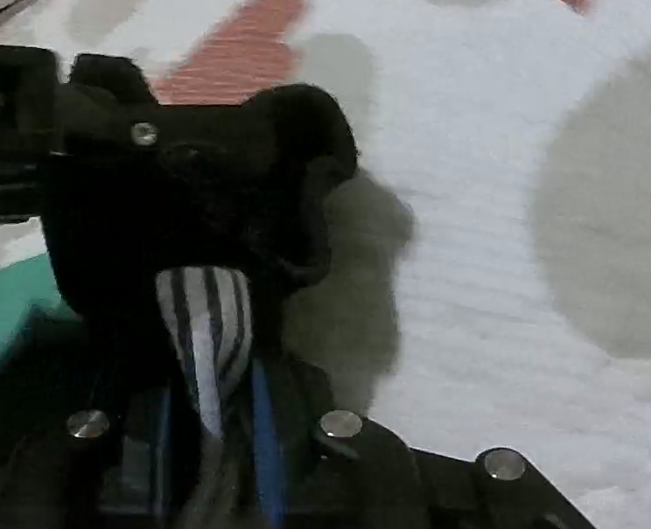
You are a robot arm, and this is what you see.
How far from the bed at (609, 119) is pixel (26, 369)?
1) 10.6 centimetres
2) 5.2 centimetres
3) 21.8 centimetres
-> 3
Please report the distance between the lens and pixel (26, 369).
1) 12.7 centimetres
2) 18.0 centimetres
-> 2
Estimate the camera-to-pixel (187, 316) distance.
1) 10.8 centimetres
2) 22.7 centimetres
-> 1
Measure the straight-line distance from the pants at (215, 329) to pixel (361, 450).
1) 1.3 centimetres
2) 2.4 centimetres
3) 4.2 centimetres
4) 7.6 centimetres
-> 3
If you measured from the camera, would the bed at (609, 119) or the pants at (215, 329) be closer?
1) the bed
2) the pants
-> 2
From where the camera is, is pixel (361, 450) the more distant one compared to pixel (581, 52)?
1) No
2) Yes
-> 1
